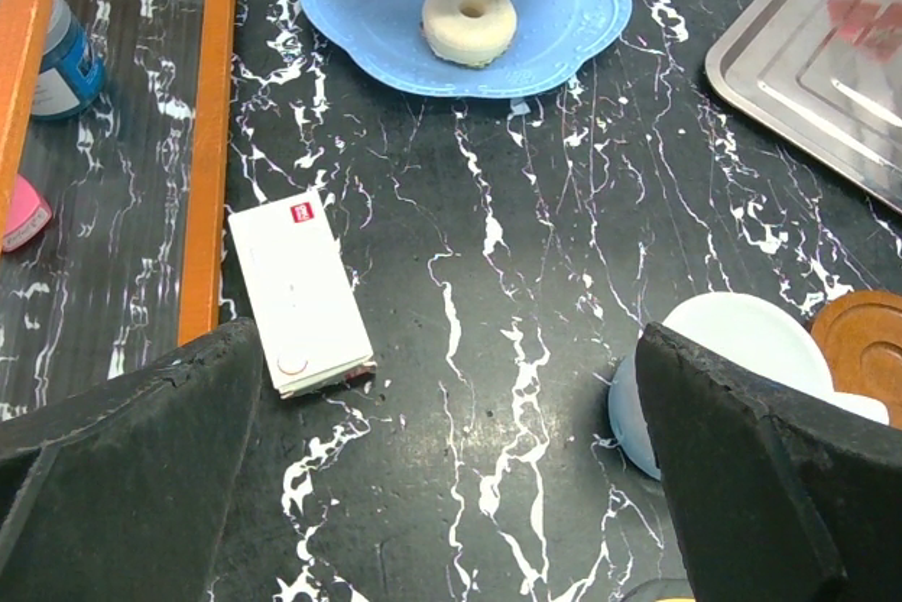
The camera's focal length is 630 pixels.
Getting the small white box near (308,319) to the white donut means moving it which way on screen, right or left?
right

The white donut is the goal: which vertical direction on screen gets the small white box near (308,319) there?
up

